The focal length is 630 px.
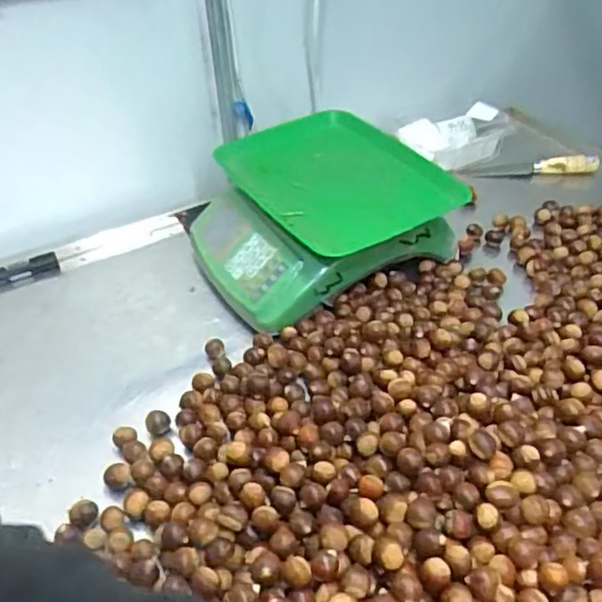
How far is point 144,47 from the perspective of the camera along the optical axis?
0.778m

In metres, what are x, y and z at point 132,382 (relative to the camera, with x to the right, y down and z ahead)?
(-0.192, 0.092, 0.710)

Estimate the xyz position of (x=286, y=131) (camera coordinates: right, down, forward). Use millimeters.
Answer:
(-20, -234, 861)

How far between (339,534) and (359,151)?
503mm

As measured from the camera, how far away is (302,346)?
2.321 feet

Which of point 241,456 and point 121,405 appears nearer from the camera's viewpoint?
point 241,456

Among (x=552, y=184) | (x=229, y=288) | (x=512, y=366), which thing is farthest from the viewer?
(x=552, y=184)

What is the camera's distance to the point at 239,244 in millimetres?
788

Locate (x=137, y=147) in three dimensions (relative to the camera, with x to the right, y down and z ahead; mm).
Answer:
(-249, -234, 955)

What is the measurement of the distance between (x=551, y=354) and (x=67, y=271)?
0.625m

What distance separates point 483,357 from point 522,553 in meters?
0.224

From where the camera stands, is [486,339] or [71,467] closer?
[71,467]

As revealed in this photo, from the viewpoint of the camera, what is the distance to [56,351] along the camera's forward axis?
74.8 centimetres

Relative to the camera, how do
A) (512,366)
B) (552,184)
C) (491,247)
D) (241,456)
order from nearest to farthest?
(241,456), (512,366), (491,247), (552,184)

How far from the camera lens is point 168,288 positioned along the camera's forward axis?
2.647 ft

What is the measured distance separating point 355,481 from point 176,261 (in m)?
0.414

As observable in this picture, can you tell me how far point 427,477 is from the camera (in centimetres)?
52.6

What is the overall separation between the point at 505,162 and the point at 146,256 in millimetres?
599

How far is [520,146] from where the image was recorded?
40.24 inches

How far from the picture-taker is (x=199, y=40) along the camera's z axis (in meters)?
0.762

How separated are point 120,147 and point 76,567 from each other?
2.388 feet

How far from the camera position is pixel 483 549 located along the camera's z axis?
49.9cm
